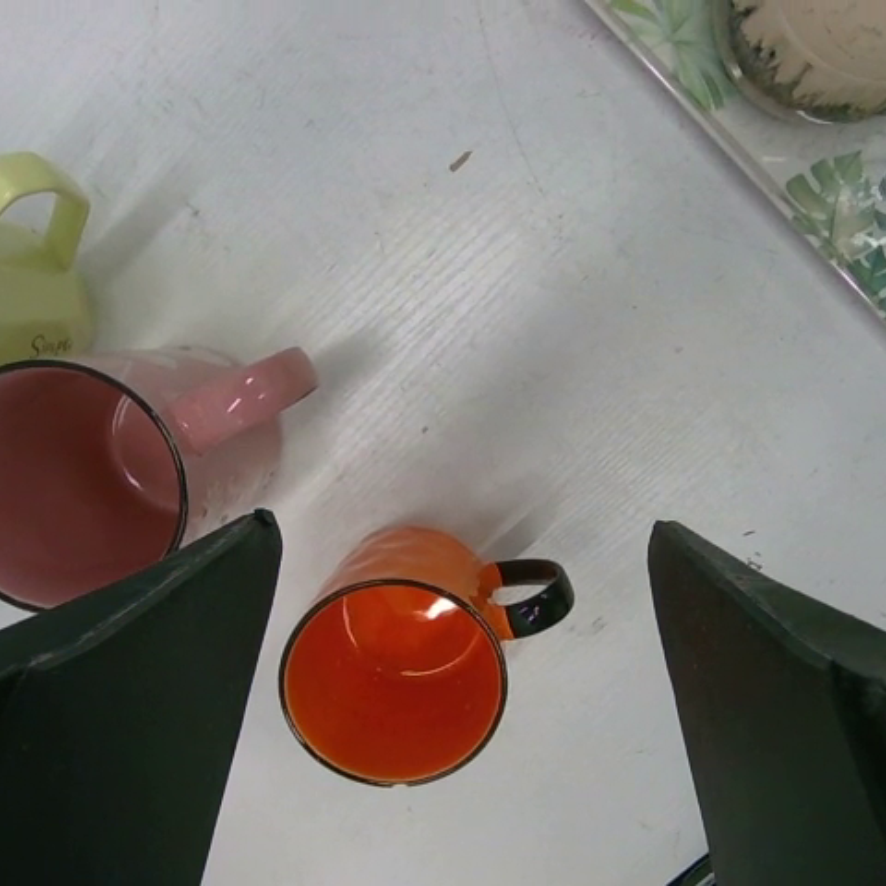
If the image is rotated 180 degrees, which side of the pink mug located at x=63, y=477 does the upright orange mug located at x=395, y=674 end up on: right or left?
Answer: left
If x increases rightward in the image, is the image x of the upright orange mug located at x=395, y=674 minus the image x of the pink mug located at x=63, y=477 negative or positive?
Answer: positive
